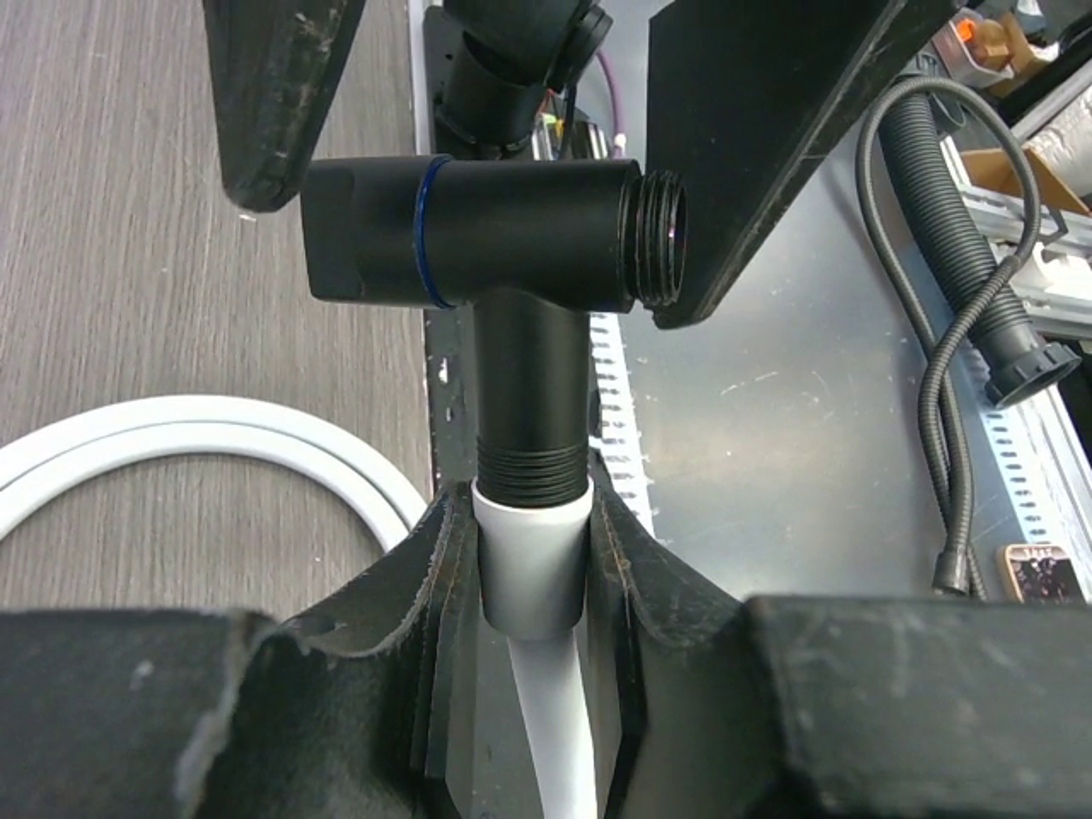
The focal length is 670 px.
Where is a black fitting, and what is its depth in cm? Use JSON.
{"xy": [415, 231], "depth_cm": 10.3}
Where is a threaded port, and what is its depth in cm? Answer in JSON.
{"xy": [657, 203], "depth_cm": 10.1}
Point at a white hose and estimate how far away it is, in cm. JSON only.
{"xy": [96, 442], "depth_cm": 28.7}
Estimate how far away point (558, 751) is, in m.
0.140
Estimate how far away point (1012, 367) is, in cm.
52.8
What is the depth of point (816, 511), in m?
0.442
